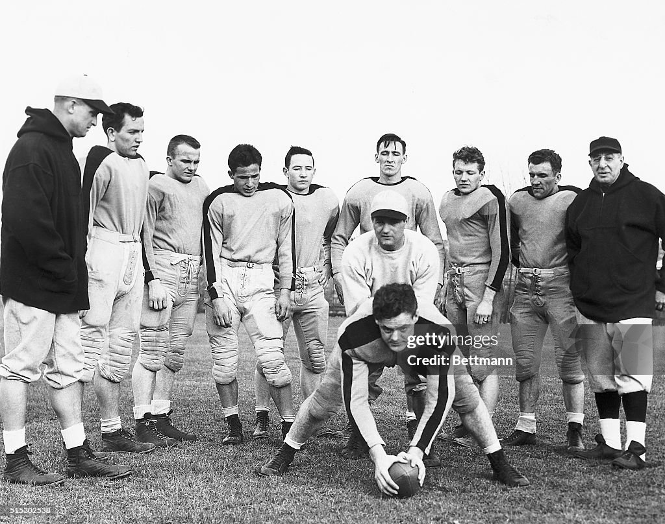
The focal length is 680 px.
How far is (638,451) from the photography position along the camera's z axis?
17.2ft

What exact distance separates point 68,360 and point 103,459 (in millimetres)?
979

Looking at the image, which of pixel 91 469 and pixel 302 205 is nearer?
pixel 91 469

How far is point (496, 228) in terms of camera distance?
245 inches

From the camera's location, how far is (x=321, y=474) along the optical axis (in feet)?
17.1

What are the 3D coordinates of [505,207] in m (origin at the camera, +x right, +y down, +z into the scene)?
(1.58, -0.49, 6.23)

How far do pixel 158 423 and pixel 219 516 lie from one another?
244 cm

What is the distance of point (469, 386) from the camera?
15.8 feet

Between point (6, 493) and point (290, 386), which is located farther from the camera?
point (290, 386)

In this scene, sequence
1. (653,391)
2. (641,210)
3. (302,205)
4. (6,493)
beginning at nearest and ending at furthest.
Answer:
(6,493) < (641,210) < (302,205) < (653,391)

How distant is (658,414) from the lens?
24.6 ft

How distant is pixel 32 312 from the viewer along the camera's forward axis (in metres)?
4.71

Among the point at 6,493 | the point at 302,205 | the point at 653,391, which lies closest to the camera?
the point at 6,493

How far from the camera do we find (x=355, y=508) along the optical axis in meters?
4.38

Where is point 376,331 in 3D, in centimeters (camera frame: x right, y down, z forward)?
(31, 48, 472)

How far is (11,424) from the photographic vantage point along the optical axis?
187 inches

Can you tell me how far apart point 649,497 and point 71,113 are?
4821 millimetres

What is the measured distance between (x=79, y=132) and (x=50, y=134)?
0.88 feet

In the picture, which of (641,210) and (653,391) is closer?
(641,210)

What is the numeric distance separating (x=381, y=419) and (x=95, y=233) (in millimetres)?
3646

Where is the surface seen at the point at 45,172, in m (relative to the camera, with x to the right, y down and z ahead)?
(-2.00, -0.62, 4.75)

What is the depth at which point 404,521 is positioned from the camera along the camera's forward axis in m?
4.10

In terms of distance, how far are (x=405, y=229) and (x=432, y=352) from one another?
1.43m
